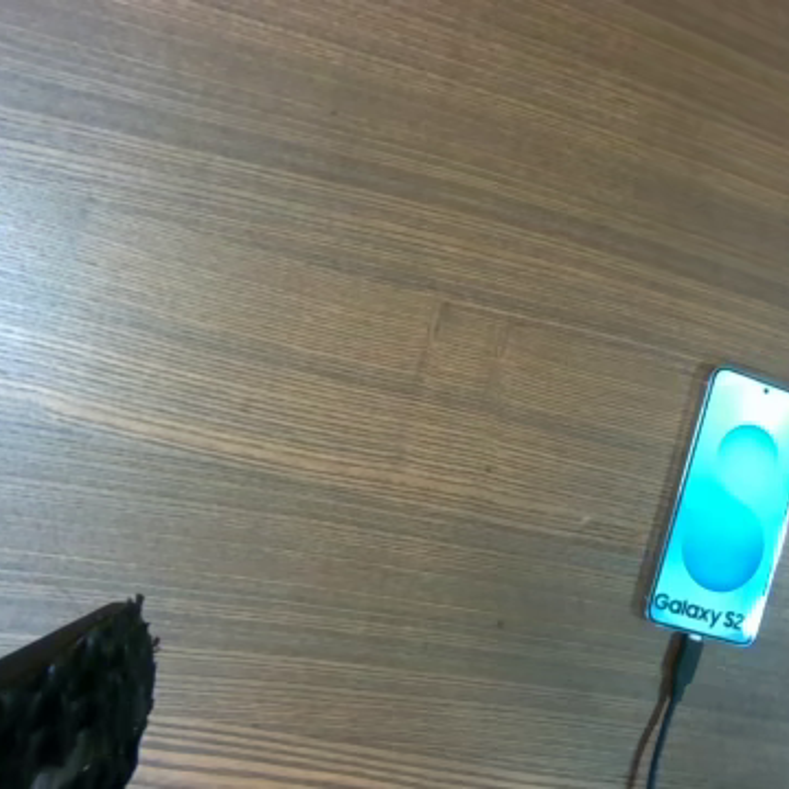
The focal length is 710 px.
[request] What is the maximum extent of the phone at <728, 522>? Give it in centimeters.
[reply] about 14.6cm
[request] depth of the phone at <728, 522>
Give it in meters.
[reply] about 0.394m
